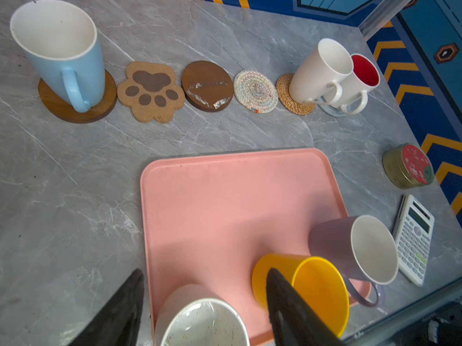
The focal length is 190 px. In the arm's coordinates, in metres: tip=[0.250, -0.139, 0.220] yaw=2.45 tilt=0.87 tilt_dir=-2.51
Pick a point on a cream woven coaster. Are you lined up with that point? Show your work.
Cream woven coaster: pixel (255, 91)
Where the gripper would land if lowered vertically: (163, 261)
Error right in the image ≈ 0.172 m
Error up in the image ≈ 0.315 m
Image right, in the arm's axes = (cos(yaw), sin(yaw)) = (cos(2.45), sin(2.45)) = (-0.770, 0.638)
Image up, in the arm's axes = (-sin(yaw), cos(yaw)) = (-0.638, -0.770)
Move = error right × image right + error up × image up = 0.172 × (-0.770, 0.638) + 0.315 × (-0.638, -0.770) = (-0.333, -0.133) m
Goal = tip + move = (0.250, -0.139) + (-0.333, -0.133) = (-0.083, -0.272) m
Length of the move = √((-0.333)² + (-0.133)²) = 0.359 m
Lined up (within 0.02 m)? 0.359 ≥ 0.02, so no
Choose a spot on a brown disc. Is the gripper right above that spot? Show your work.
Brown disc: pixel (106, 100)
Where the gripper would land if lowered vertically: (163, 261)
Error right in the image ≈ -0.110 m
Error up in the image ≈ 0.231 m
Image right, in the arm's axes = (cos(yaw), sin(yaw)) = (cos(2.45), sin(2.45)) = (-0.770, 0.638)
Image up, in the arm's axes = (-sin(yaw), cos(yaw)) = (-0.638, -0.770)
Move = error right × image right + error up × image up = -0.110 × (-0.770, 0.638) + 0.231 × (-0.638, -0.770) = (-0.063, -0.248) m
Goal = tip + move = (0.250, -0.139) + (-0.063, -0.248) = (0.187, -0.387) m
Length of the move = √((-0.063)² + (-0.248)²) = 0.256 m
Lined up (within 0.02 m)? 0.256 ≥ 0.02, so no
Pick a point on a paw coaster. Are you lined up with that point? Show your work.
Paw coaster: pixel (151, 91)
Where the gripper would land if lowered vertically: (163, 261)
Error right in the image ≈ -0.042 m
Error up in the image ≈ 0.266 m
Image right, in the arm's axes = (cos(yaw), sin(yaw)) = (cos(2.45), sin(2.45)) = (-0.770, 0.638)
Image up, in the arm's axes = (-sin(yaw), cos(yaw)) = (-0.638, -0.770)
Move = error right × image right + error up × image up = -0.042 × (-0.770, 0.638) + 0.266 × (-0.638, -0.770) = (-0.137, -0.232) m
Goal = tip + move = (0.250, -0.139) + (-0.137, -0.232) = (0.113, -0.371) m
Length of the move = √((-0.137)² + (-0.232)²) = 0.269 m
Lined up (within 0.02 m)? 0.269 ≥ 0.02, so no
